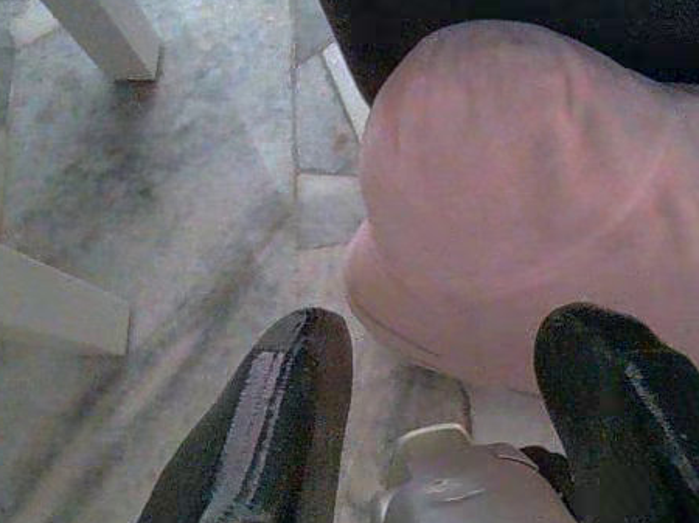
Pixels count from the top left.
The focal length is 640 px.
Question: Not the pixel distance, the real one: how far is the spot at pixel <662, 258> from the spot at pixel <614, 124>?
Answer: ~63mm

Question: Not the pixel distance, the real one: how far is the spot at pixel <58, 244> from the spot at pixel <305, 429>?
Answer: ~652mm

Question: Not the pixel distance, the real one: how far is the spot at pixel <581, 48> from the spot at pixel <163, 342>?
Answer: ~475mm

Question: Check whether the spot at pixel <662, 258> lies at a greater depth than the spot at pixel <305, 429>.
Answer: yes

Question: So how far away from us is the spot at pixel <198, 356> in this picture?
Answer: ~601mm

